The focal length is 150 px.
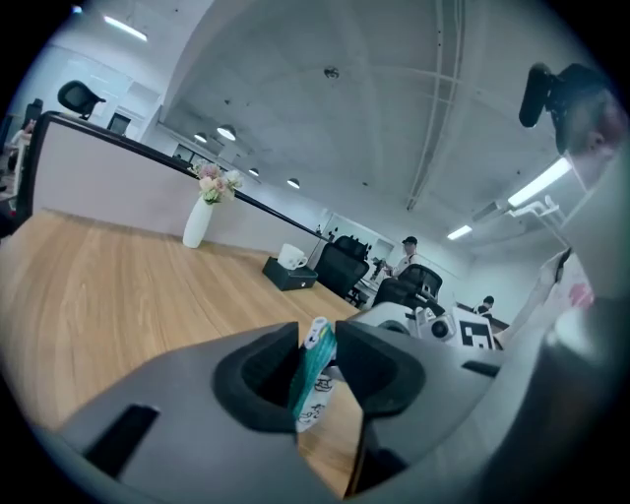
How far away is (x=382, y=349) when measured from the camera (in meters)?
0.064

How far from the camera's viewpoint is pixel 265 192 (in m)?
5.482

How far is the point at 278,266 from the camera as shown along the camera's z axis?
0.579 m

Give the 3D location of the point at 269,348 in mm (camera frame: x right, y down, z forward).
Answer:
(-26, 56, 72)

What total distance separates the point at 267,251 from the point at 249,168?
610.2 cm

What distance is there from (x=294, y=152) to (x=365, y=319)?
217.17 inches

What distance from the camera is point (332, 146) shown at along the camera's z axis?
3451mm

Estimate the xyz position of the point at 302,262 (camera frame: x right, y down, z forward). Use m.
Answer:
(-0.061, 0.057, 0.663)

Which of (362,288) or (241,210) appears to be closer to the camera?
(241,210)

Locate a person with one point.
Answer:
[404, 255]

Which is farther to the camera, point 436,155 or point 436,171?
point 436,171

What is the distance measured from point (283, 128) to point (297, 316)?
4.703 m

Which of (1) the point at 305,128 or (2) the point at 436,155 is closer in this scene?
(2) the point at 436,155

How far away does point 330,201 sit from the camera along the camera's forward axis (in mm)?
5055

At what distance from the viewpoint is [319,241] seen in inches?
58.46

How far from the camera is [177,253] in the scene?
369 millimetres

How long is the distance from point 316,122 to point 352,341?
4.052m

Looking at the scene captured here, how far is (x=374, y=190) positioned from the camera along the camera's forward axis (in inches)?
180.19
